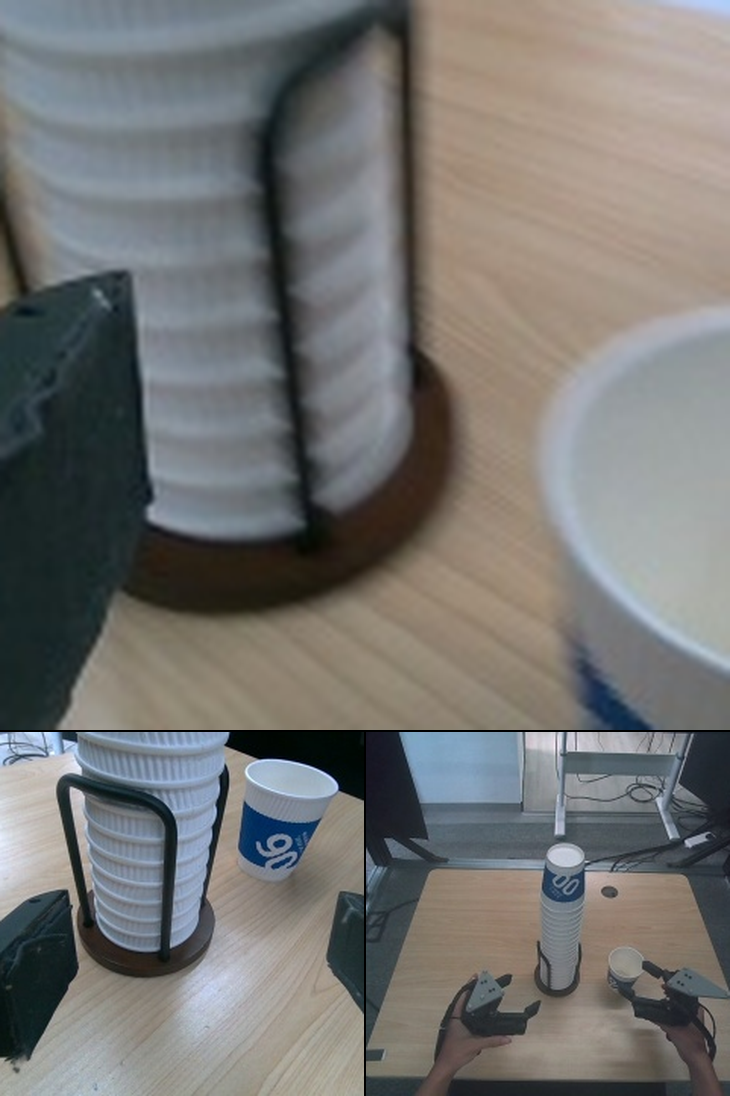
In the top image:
Pixel <273, 119> and pixel <456, 64>: which one is nearer to the camera?
(1) pixel <273, 119> (2) pixel <456, 64>
=> (1)
What's the distance to pixel <441, 273> from the camera position?
(1) 71.4 centimetres (2) 36.8 centimetres
=> (2)
How far from pixel <456, 64> is pixel <441, 273>?
(1) 17.6 centimetres (2) 10.8 centimetres
=> (1)
So how far is pixel <273, 119> from pixel <201, 252>?
(1) 3.3 centimetres (2) 6.0 centimetres
=> (1)
Tell me whether pixel <390, 711> is closer to the camera than pixel <594, 104>.
(1) No (2) Yes
=> (2)
